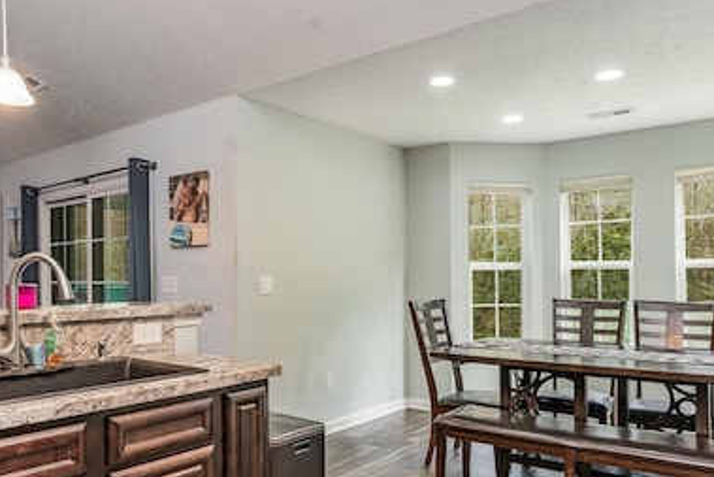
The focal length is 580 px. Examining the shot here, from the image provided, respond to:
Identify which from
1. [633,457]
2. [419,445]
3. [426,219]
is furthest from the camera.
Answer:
[426,219]

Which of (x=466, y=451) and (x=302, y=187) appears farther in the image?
(x=302, y=187)

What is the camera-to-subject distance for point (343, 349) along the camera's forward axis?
15.1 feet

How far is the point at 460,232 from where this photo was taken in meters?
5.28

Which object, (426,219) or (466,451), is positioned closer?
(466,451)

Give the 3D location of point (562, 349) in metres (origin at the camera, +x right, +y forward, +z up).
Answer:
(1.27, 3.62, -0.70)

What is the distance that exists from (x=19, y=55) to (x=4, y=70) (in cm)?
184

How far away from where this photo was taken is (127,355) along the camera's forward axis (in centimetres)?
223

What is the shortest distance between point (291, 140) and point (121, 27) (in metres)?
1.39

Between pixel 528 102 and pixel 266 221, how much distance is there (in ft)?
6.59

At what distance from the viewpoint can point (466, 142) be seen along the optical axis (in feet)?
17.4

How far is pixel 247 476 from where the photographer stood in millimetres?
1873

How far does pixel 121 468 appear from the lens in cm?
154

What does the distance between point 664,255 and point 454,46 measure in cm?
282

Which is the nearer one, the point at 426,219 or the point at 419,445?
the point at 419,445

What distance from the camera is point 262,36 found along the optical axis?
10.2 ft

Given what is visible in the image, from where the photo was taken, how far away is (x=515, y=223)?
5496 millimetres

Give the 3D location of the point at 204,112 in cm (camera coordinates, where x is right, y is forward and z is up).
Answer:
(-105, 394, 85)

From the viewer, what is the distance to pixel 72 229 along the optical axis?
5.12m

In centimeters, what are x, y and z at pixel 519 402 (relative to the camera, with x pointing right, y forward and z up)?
(97, 345, -99)

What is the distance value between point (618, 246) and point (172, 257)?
373 cm

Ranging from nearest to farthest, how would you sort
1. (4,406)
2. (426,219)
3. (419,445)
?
(4,406) → (419,445) → (426,219)

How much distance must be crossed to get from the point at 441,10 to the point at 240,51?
1.19m
